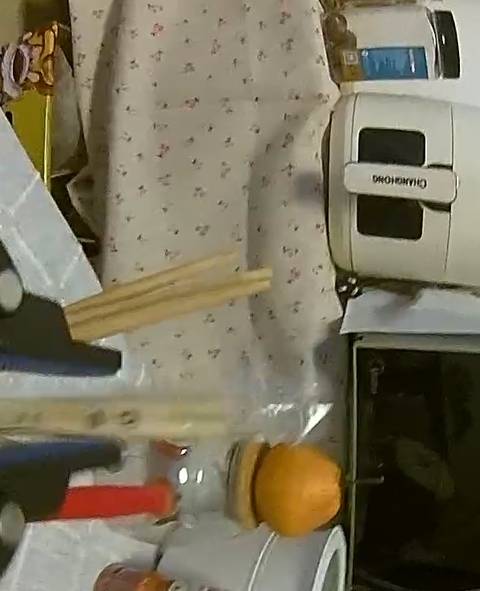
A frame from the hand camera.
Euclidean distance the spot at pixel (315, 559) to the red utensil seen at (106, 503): 361 millimetres
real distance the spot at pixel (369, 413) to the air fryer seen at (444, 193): 258 millimetres
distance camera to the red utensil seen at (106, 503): 123 millimetres
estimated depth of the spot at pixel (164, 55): 535 millimetres
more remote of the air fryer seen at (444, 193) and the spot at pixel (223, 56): the spot at pixel (223, 56)
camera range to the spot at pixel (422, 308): 572 millimetres
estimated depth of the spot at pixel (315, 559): 411 millimetres
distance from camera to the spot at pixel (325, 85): 523 millimetres
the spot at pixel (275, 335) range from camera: 592 millimetres
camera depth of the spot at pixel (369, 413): 539 millimetres
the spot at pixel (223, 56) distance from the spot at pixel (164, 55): 68 millimetres
